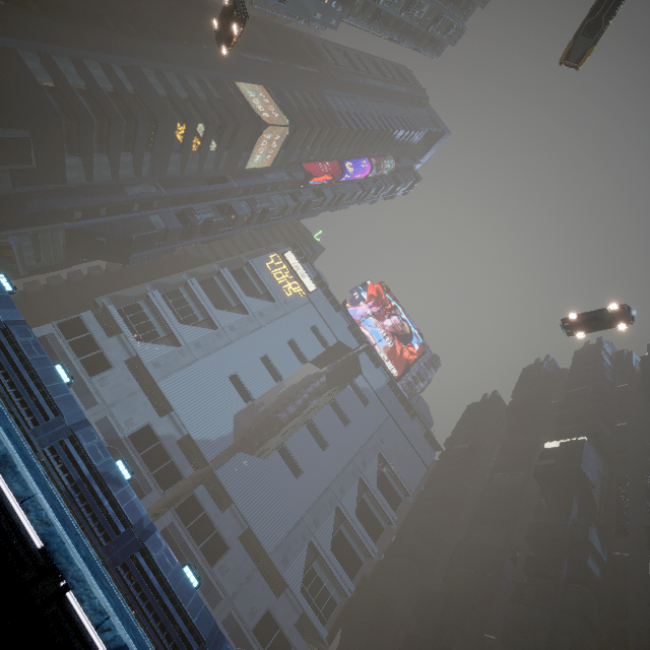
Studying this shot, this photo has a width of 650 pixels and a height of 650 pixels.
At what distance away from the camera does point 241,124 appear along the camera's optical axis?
45.9m

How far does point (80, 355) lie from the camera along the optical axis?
38469 mm

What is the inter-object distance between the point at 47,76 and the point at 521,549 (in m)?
77.7

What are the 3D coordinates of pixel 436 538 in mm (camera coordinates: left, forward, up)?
(-18275, 53406, -35131)

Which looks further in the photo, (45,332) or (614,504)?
(614,504)

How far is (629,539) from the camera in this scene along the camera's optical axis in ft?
119

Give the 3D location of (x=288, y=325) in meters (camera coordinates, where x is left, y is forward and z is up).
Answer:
(6.29, 56.72, -0.09)

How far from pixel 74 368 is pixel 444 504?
6071 centimetres

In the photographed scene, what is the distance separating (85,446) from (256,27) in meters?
68.4

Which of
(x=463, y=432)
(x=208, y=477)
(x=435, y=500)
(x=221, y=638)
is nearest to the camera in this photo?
(x=221, y=638)

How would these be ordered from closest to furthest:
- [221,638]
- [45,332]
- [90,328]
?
[221,638]
[45,332]
[90,328]

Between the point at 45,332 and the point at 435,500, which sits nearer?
the point at 45,332

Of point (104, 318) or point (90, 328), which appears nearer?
point (90, 328)

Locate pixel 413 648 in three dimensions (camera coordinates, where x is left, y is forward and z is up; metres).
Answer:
(-10.07, 36.81, -36.64)

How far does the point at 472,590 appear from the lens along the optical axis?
41500 mm

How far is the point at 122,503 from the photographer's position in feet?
49.1

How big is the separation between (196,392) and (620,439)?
63.2m

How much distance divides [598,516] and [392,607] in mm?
29339

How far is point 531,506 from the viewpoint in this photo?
48.6 metres

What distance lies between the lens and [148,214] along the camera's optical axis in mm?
45406

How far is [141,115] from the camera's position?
36.8 m

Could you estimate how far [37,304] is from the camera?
5041 cm

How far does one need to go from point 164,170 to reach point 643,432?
7850 cm
